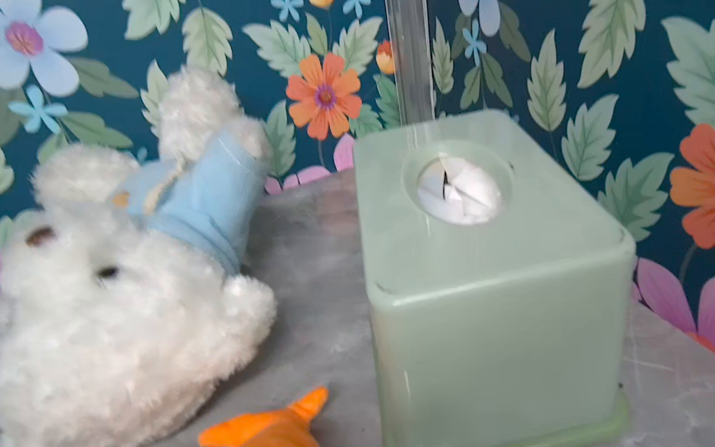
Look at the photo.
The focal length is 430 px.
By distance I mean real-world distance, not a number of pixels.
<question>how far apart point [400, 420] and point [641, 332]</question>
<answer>16.1 cm</answer>
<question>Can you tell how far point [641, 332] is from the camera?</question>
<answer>24.3 cm</answer>
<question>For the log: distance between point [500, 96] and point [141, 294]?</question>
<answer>33.9 cm</answer>
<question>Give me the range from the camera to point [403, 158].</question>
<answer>25.8 cm</answer>
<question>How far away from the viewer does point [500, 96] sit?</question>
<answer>40.9 cm</answer>
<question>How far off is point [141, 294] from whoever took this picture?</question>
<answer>21.1 cm</answer>
